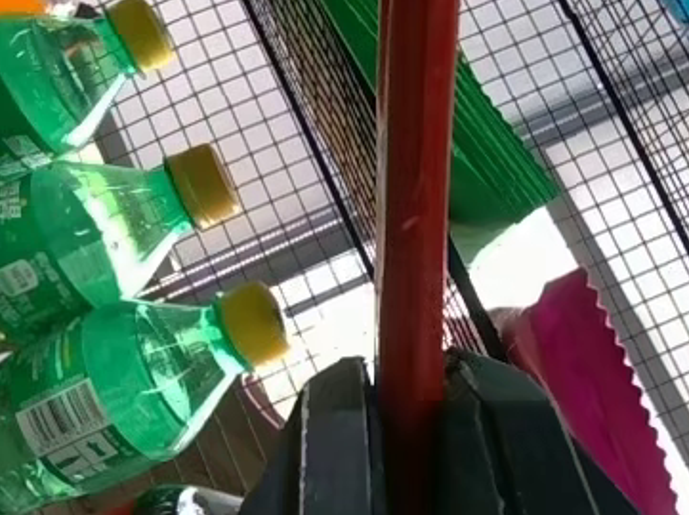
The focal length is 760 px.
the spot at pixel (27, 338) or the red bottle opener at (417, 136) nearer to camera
The red bottle opener at (417, 136) is nearer the lens.

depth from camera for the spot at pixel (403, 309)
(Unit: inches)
Around 3.2 in.

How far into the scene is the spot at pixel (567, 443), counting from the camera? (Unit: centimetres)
Roughly 7.4 cm from the viewpoint.

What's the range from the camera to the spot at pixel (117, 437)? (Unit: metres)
The camera is 0.252 m from the spot at pixel (117, 437).

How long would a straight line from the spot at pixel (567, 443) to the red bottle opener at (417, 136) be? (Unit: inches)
Looks like 1.3 in.

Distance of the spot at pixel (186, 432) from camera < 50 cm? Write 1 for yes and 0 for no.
1

